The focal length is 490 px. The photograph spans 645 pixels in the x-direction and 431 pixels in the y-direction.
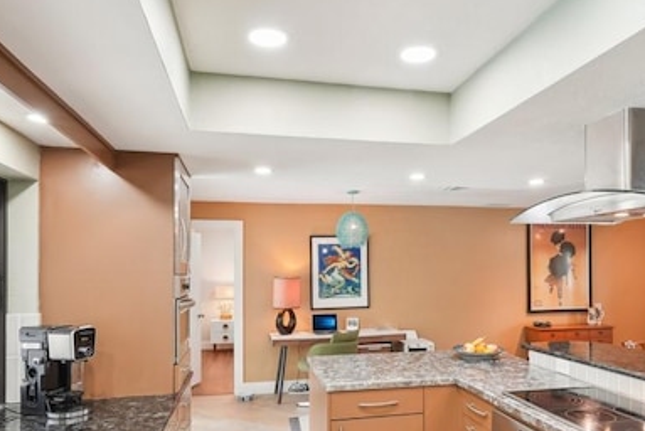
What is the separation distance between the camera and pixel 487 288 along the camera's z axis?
6383mm

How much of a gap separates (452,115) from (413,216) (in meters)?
3.71

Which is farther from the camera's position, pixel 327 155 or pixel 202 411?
pixel 202 411

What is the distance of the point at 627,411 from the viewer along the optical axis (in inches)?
76.3

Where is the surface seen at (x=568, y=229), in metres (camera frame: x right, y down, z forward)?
(3.46, 0.21, 6.58)

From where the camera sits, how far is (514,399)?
212 cm

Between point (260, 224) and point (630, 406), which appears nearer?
point (630, 406)

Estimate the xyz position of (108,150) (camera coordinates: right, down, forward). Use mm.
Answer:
(-1086, -316, 2697)

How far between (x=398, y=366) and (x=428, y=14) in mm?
1992

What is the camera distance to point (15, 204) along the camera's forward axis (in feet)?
8.82

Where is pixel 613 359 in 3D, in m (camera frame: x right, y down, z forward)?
(1.65, 0.81, 2.54)

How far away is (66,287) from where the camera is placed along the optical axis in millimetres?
2678

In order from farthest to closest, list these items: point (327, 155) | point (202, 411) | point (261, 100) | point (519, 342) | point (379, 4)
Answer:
point (519, 342) → point (202, 411) → point (327, 155) → point (261, 100) → point (379, 4)

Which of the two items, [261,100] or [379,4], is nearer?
[379,4]

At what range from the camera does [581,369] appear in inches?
99.1

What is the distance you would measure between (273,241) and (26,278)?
3.55m

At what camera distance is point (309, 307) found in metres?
6.06

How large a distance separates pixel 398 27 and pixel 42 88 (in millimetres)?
1311

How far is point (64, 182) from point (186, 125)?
851mm

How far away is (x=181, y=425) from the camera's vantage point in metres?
2.70

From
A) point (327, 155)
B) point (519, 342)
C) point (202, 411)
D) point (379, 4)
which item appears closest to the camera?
point (379, 4)

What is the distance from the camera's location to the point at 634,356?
2.66 metres

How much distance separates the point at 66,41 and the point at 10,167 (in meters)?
1.19
